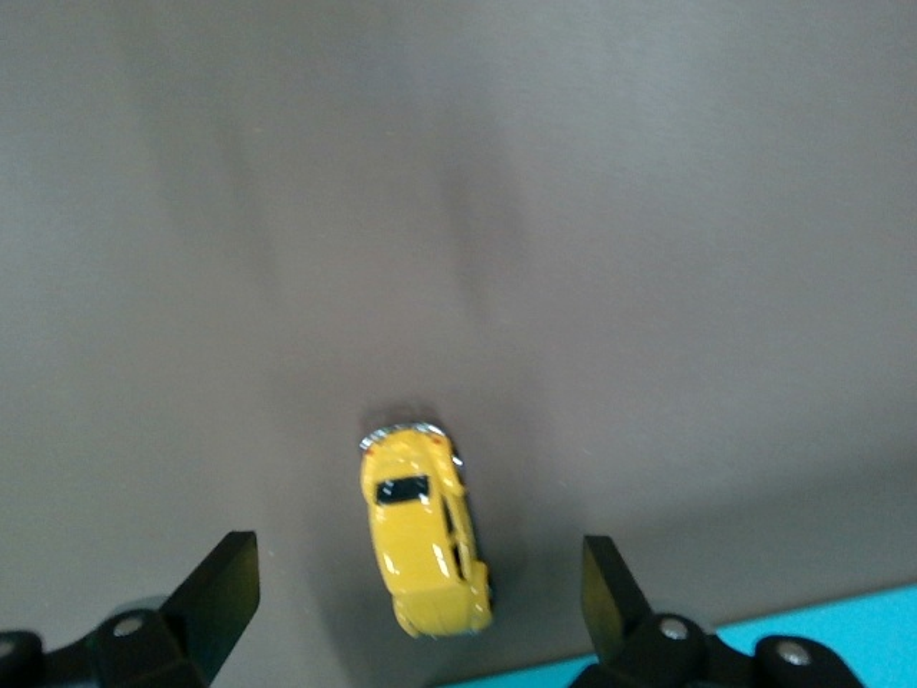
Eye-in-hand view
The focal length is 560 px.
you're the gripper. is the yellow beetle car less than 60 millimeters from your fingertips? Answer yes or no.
No
